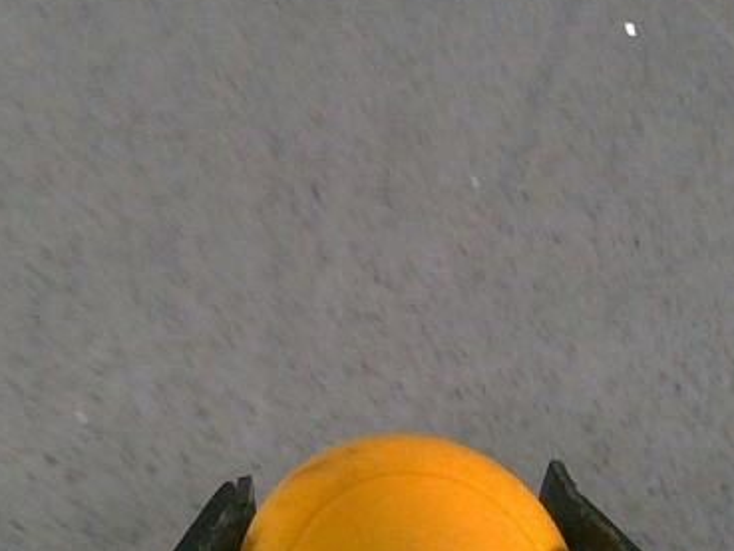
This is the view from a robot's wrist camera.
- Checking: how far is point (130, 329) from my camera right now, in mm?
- Around 265 mm
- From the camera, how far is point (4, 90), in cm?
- Around 33.7 cm
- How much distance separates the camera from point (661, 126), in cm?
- Around 36.2 cm
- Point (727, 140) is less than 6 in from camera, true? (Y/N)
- N
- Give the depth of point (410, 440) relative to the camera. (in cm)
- Around 8.7 cm
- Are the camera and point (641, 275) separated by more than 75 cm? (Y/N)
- N
